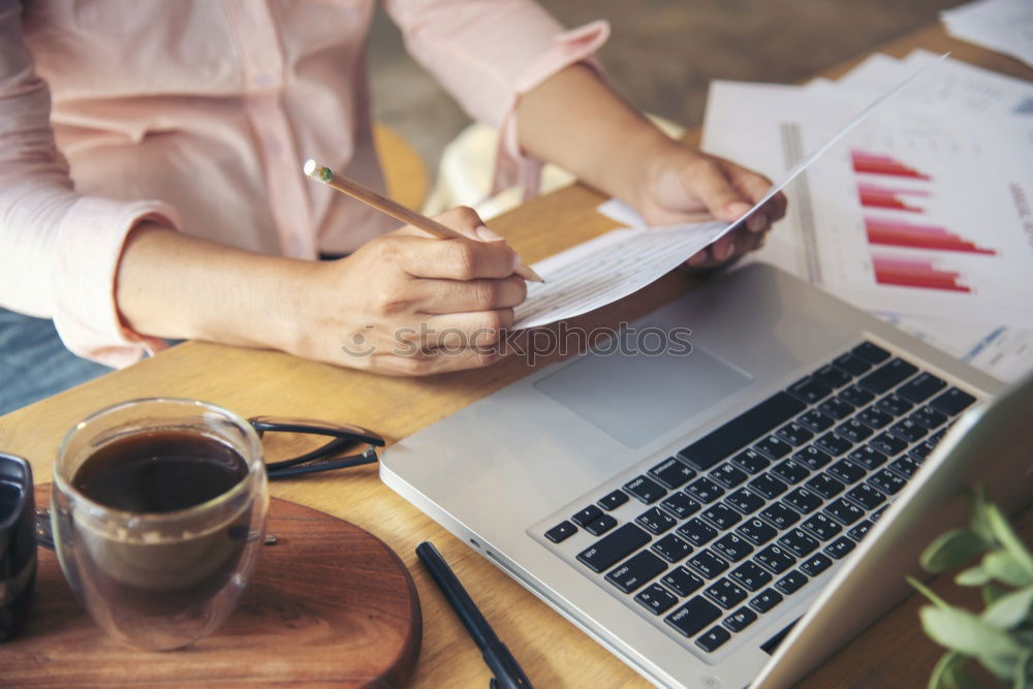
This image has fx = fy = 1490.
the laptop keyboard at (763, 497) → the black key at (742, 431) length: 2.2 inches
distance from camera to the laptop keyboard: 32.5 inches
